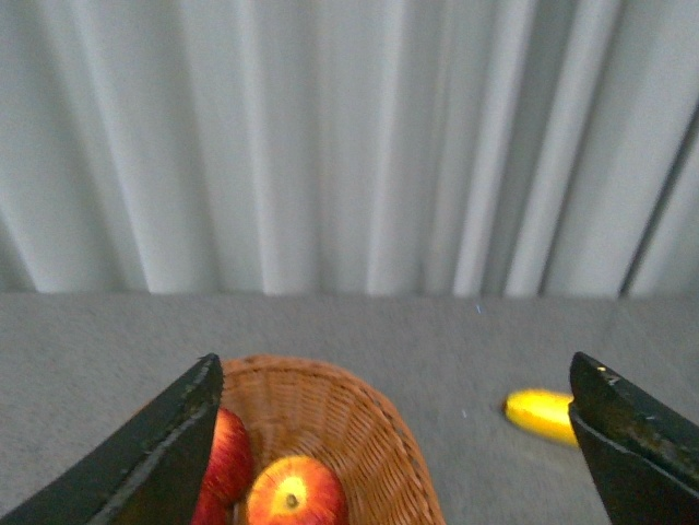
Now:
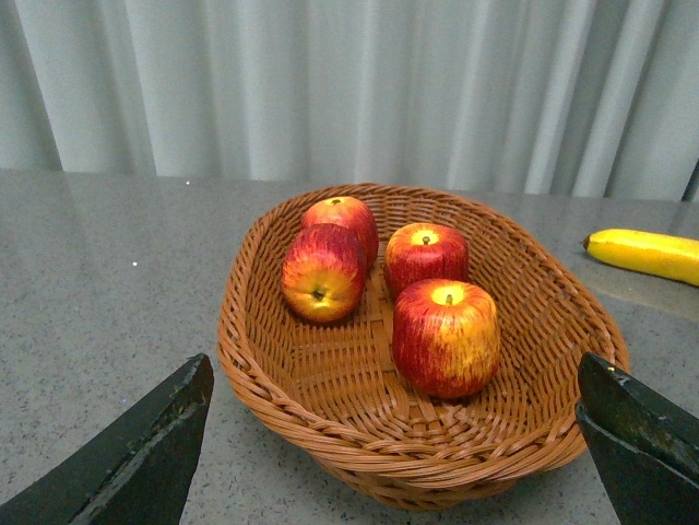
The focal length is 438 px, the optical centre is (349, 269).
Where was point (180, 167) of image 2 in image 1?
[65, 284]
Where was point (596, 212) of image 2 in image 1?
[526, 326]
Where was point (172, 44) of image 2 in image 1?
[31, 158]
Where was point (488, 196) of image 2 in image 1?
[413, 304]
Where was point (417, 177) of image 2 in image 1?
[337, 277]
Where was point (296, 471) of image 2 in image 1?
out of view
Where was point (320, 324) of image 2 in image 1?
out of view
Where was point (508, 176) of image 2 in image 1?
[435, 275]
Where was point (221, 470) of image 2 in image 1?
out of view
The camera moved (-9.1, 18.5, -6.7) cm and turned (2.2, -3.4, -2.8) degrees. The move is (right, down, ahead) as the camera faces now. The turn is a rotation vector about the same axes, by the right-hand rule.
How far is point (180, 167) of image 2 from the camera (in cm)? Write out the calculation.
Same point in image 1: (65, 284)
Lens distortion: small
Without the rotation = (65, 284) rotated by (-2.2, 3.4, 2.8) degrees = (99, 287)
Disparity in y = 287 − 167 = 120 px
Pixels from centre = 287 − 269 = 18 px
Depth = (focal length × move down − pixels from centre × move ahead) ÷ disparity = (438 × 18.5 − 18 × (-6.7)) ÷ 120 = (8103 − (-120.6)) ÷ 120 = 8223.6 ÷ 120 = 68.5 cm
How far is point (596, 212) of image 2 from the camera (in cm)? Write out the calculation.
Same point in image 1: (526, 326)
Lens distortion: small
Without the rotation = (526, 326) rotated by (-2.2, 3.4, 2.8) degrees = (555, 354)
Disparity in y = 354 − 212 = 142 px
Pixels from centre = 354 − 269 = 85 px
Depth = (focal length × move down − pixels from centre × move ahead) ÷ disparity = (438 × 18.5 − 85 × (-6.7)) ÷ 142 = (8103 − (-569.5)) ÷ 142 = 8672.5 ÷ 142 = 61.1 cm
